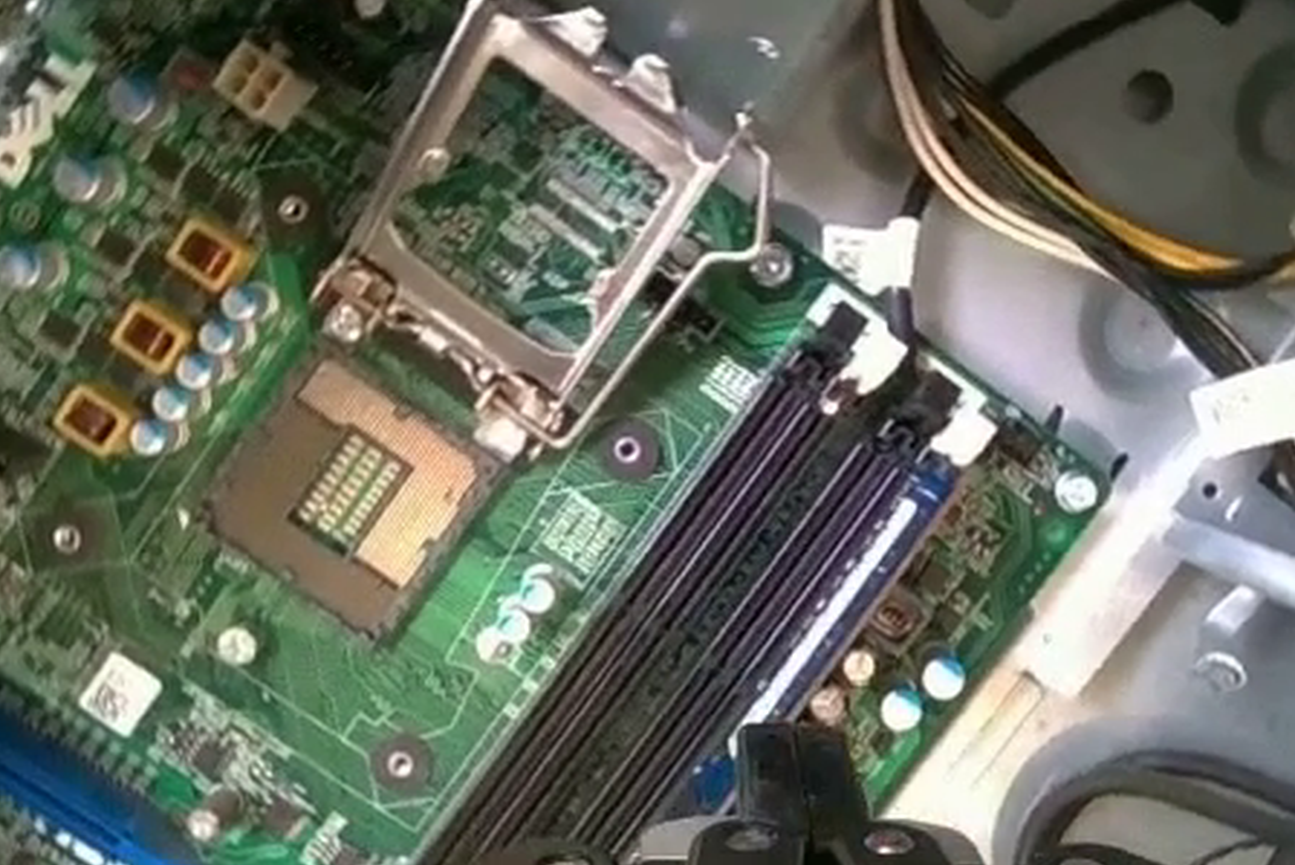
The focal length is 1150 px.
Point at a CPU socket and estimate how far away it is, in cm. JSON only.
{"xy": [351, 484], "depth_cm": 21.2}
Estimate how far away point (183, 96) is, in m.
0.20
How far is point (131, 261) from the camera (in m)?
0.21
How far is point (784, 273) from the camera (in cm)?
20.9
